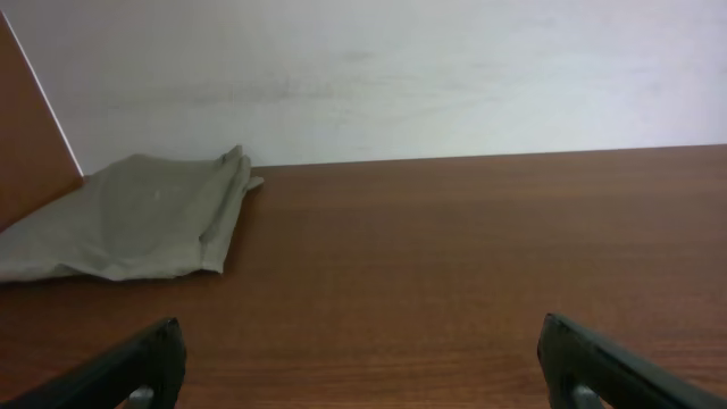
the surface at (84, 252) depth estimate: 39 centimeters
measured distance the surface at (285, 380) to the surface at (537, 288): 24 centimeters
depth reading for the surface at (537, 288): 35 centimeters
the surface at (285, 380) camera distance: 28 centimeters
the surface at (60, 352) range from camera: 32 centimeters
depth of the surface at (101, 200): 49 centimeters
